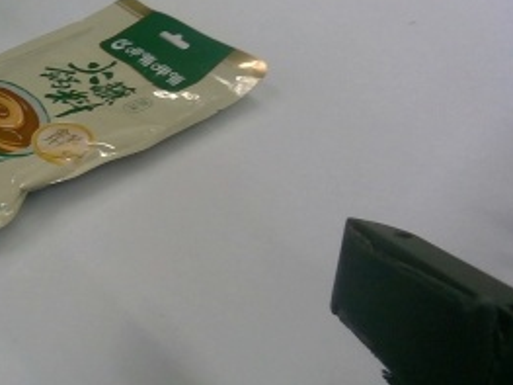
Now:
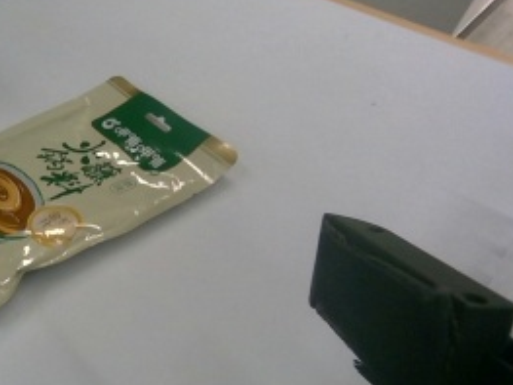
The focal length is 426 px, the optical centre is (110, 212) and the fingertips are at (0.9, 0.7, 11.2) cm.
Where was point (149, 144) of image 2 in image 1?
[165, 62]
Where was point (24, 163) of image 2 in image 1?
[26, 81]
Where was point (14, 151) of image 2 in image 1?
[15, 71]
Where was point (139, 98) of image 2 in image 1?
[152, 18]
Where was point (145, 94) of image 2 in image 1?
[159, 13]
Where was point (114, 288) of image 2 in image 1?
[130, 210]
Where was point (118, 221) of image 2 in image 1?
[133, 140]
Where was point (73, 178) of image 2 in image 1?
[81, 97]
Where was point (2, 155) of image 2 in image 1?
[2, 75]
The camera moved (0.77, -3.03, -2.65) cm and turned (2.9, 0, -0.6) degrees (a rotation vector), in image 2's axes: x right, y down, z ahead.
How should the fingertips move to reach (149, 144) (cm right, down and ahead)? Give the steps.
In image 1: (165, 62)
Lens distortion: small
With the camera's turn undone = (165, 62) rotated by (-2.9, 0, 0.6) degrees = (166, 86)
Disparity in y = 86 - 144 = -58 px
Pixels from centre = 86 - 212 = -126 px
Depth = (focal length * move down - pixels from centre * move ahead) / disparity = (426 * (-3.03) - (-126) * (-2.65)) / (-58) = (-1290.78 - 333.9) / (-58) = -1624.68 / (-58) = 28.0 cm
Right of the camera = (x - centre x) * depth / focal length = (149 - 110) * 28.0 / 426 = 2.6 cm
Down from the camera = (y - centre y) * depth / focal length = (144 - 212) * 28.0 / 426 = -4.5 cm
Offset = (right, down, depth) - fingertips = (2.6, -4.5, 28.0) - (0.9, 0.7, 11.2) = (1.7, -5.2, 16.8) cm
Is that point where the fingertips would close? no
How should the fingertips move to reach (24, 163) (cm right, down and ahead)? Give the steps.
In image 1: (26, 81)
Lens distortion: small
With the camera's turn undone = (26, 81) rotated by (-2.9, 0, 0.6) degrees = (28, 103)
Disparity in y = 103 - 163 = -60 px
Pixels from centre = 103 - 212 = -109 px
Depth = (focal length * move down - pixels from centre * move ahead) / disparity = (426 * (-3.03) - (-109) * (-2.65)) / (-60) = (-1290.78 - 288.85) / (-60) = -1579.63 / (-60) = 26.3 cm
Right of the camera = (x - centre x) * depth / focal length = (24 - 110) * 26.3 / 426 = -5.3 cm
Down from the camera = (y - centre y) * depth / focal length = (163 - 212) * 26.3 / 426 = -3.0 cm
Offset = (right, down, depth) - fingertips = (-5.3, -3.0, 26.3) - (0.9, 0.7, 11.2) = (-6.2, -3.7, 15.1) cm
Is that point where the fingertips would close? no
